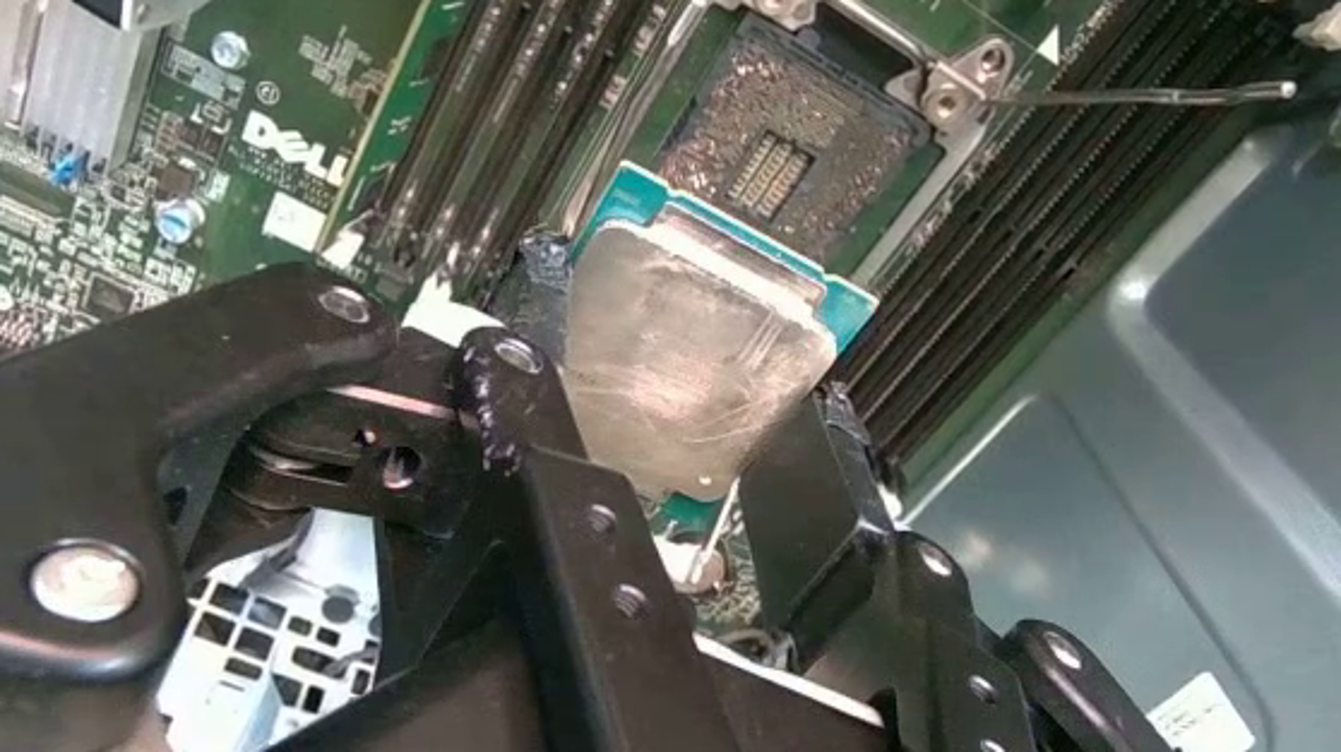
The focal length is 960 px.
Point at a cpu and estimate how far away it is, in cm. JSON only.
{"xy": [686, 347], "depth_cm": 14.4}
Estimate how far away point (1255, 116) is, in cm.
21.7
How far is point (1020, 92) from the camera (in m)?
0.214
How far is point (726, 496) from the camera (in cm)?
16.3
